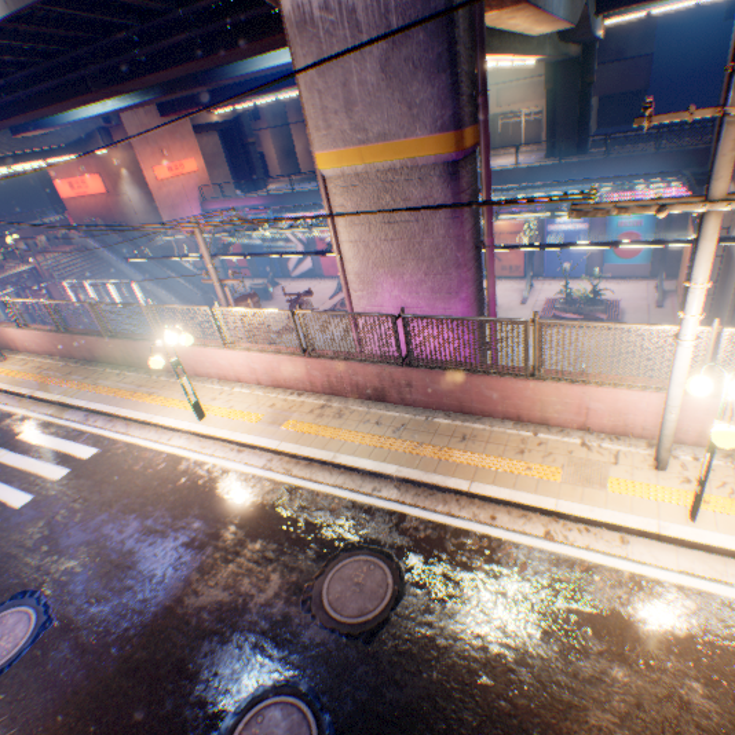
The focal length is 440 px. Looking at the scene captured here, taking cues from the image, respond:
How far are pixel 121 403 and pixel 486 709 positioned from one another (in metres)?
11.3

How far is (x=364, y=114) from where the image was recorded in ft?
27.7

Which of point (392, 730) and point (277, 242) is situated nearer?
point (392, 730)

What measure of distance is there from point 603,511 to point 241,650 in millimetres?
5535

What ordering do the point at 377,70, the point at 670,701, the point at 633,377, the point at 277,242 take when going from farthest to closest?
the point at 277,242 > the point at 377,70 > the point at 633,377 > the point at 670,701

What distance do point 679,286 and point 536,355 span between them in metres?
18.6

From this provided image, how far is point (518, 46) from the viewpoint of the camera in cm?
1451

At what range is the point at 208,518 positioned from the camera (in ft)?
27.1

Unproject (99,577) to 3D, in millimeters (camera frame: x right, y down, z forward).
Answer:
(-4474, 3536, 7557)

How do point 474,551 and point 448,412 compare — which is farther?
point 448,412

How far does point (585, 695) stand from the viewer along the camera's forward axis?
4748 mm

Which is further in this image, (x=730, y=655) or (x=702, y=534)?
(x=702, y=534)

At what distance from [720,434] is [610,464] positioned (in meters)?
2.52

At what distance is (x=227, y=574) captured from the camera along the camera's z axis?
279 inches

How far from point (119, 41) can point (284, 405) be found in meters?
13.5

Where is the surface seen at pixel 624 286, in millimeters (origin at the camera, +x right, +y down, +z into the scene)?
(15821, -4918, 26436)

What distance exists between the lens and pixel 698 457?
6.96m

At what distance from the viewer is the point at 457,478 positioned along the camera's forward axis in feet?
24.9

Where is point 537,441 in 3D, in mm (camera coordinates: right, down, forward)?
(3166, 1370, 8000)

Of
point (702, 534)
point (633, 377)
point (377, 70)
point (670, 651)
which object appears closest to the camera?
point (670, 651)

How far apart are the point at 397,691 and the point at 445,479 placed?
128 inches

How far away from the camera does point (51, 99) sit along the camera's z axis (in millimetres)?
17881

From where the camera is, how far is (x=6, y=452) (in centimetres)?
1169
